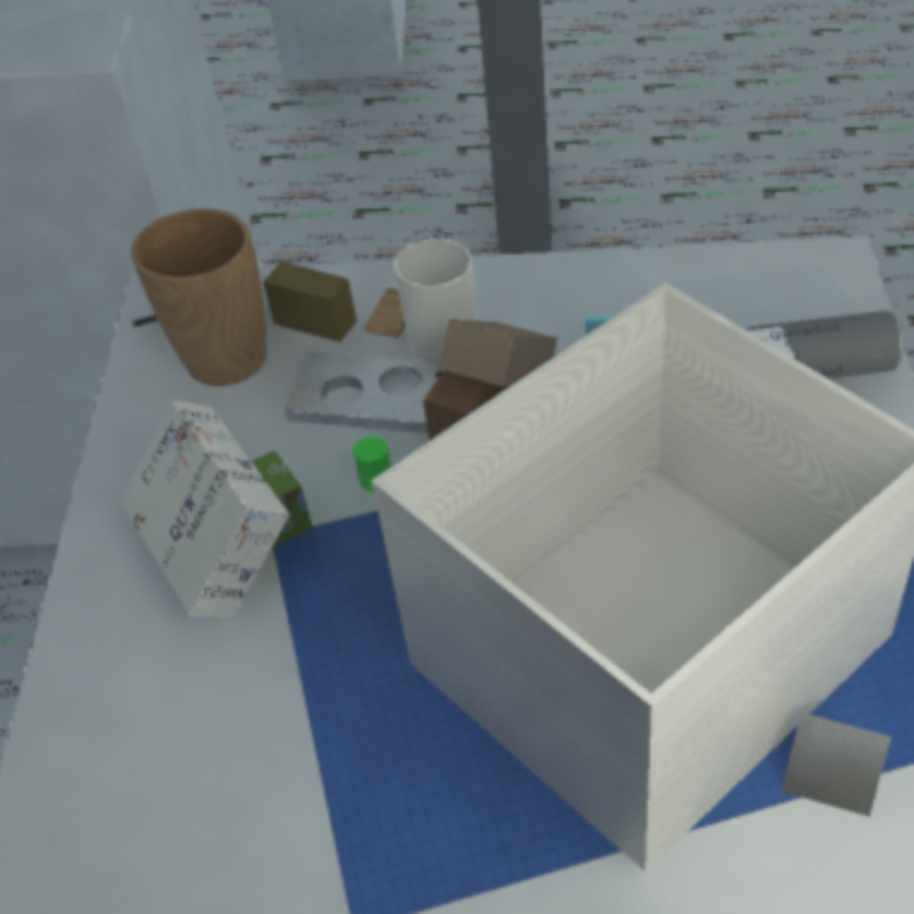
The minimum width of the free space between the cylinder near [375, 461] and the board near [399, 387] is 44 mm.
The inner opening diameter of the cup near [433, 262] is 63 mm.
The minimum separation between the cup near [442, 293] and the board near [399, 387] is 11 mm.
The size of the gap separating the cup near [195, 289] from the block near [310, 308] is 15 mm.
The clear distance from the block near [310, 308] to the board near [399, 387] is 29 mm.
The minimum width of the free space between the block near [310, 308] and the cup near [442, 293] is 55 mm.
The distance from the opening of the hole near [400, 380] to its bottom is 7 mm.
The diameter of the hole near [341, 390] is 38 mm.
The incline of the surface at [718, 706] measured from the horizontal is 90°.
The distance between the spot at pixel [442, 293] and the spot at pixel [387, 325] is 106 mm.
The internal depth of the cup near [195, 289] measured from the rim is 120 mm.
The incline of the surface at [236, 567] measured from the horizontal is 90°.
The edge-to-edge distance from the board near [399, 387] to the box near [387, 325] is 41 mm.
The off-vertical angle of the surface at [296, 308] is 0°.
